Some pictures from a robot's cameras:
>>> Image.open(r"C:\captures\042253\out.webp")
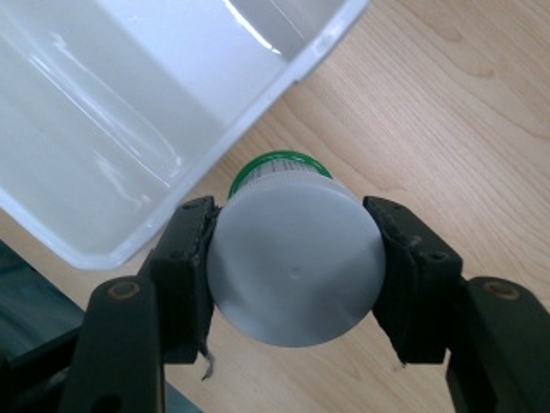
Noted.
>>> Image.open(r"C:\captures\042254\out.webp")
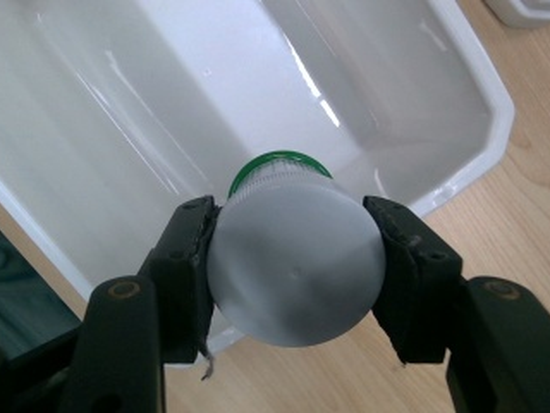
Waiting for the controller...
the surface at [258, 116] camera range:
25.9 centimeters
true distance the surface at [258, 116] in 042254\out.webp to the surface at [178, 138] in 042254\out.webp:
6.0 centimeters
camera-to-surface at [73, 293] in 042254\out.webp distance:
29.7 centimeters
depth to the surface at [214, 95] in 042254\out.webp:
25.6 centimeters
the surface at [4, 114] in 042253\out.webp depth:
20.6 centimeters
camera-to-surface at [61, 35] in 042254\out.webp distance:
24.9 centimeters
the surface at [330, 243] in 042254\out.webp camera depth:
8.3 centimeters
